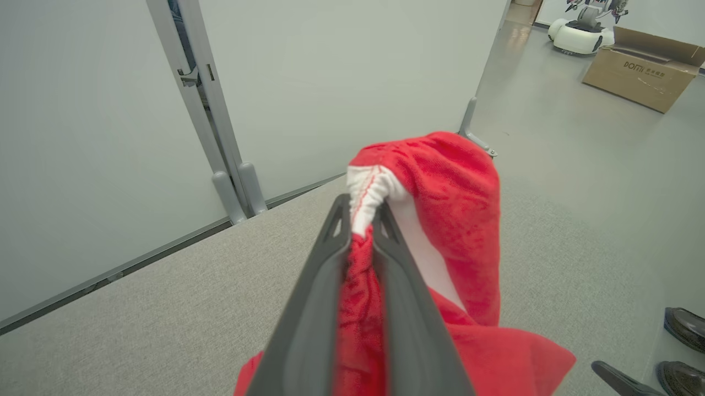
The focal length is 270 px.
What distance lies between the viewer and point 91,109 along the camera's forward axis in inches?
18.56

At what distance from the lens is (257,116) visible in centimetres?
69.1

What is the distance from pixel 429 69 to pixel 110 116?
942mm

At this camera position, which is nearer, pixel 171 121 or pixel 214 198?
pixel 171 121

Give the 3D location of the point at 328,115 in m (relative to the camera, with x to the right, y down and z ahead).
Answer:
(-0.074, -0.232, 0.827)

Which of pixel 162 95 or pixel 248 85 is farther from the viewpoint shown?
pixel 248 85

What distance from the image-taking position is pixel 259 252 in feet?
1.258

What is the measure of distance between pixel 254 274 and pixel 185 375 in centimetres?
12.6

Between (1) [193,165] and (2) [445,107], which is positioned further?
(2) [445,107]

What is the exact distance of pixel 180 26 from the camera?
491 mm

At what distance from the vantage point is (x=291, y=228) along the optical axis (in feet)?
1.383

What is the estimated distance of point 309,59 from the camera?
2.250ft

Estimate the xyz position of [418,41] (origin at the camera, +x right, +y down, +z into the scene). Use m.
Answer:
(0.215, -0.488, 0.869)

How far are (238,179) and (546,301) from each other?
740mm

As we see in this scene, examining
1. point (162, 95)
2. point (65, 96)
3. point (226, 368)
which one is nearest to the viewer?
point (226, 368)

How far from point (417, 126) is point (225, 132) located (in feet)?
2.530

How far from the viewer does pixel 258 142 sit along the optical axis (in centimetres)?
73.6

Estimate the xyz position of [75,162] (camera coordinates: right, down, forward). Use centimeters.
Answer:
(-54.1, -5.5, 49.7)

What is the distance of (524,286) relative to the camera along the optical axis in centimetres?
36.7

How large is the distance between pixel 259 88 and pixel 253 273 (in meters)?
0.477

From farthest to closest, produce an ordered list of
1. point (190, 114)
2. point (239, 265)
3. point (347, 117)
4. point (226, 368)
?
point (347, 117), point (190, 114), point (239, 265), point (226, 368)

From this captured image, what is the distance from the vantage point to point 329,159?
0.940 meters

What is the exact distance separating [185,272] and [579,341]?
0.516 metres
